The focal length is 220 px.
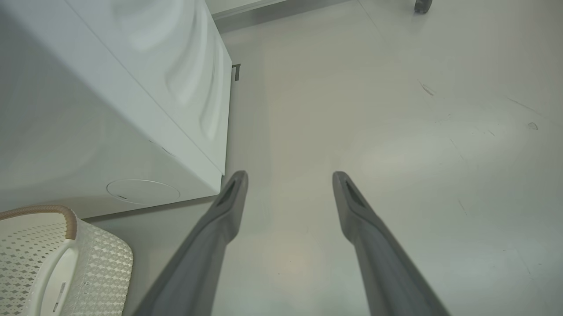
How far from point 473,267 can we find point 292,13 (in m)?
1.02

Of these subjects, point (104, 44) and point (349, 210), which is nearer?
point (349, 210)

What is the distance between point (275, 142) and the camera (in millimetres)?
522

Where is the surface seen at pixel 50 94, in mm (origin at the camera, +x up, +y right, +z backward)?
(80, -226, -200)

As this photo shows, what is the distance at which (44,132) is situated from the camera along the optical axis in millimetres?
238

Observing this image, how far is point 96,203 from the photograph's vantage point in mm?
402

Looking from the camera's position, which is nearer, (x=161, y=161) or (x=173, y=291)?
(x=173, y=291)

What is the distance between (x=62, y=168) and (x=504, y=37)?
1017 mm

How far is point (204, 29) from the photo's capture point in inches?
20.21

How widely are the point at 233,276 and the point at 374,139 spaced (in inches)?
15.45

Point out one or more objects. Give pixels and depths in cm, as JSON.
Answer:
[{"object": "white washing machine", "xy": [110, 110], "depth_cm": 22.8}]

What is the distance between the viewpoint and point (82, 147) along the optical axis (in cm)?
26.7

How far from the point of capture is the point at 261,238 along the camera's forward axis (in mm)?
403

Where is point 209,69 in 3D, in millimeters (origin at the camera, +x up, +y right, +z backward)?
(249, -169, -499)

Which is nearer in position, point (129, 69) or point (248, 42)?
point (129, 69)

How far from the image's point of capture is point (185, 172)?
1.141ft

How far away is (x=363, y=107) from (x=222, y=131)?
0.34 meters

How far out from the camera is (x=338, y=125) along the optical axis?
508 millimetres
